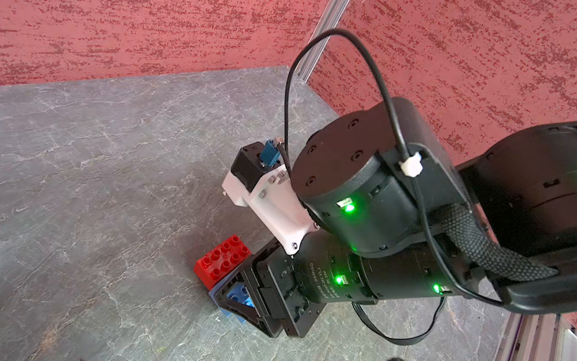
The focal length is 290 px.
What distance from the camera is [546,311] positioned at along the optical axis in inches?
6.34

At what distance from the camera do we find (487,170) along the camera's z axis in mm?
207

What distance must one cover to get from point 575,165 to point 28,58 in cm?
57.7

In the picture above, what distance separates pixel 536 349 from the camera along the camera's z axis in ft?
1.842

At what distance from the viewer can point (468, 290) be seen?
18.0 centimetres

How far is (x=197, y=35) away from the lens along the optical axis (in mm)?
564

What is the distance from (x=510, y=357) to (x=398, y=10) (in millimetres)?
667

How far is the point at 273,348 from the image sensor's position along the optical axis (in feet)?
1.061

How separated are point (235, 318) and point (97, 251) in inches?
6.74

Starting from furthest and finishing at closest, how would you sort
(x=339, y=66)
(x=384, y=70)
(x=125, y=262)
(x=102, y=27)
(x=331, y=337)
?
(x=339, y=66) → (x=384, y=70) → (x=102, y=27) → (x=331, y=337) → (x=125, y=262)

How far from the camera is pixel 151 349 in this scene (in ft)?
0.850

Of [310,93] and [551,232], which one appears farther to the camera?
[310,93]

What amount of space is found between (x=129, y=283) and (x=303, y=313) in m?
0.189

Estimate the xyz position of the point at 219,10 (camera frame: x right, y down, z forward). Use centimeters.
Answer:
(-13.4, -29.5, 56.4)

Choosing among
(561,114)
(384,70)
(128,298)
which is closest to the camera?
(128,298)

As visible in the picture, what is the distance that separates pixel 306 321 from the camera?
0.238m

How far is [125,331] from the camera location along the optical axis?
25.6 cm

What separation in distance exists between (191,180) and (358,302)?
0.289m

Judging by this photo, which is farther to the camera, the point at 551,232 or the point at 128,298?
the point at 128,298

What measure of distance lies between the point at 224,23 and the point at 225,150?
10.03 inches

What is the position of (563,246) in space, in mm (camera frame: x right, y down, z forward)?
(128, 31, 163)

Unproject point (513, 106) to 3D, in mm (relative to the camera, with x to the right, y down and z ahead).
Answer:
(412, -125, 649)
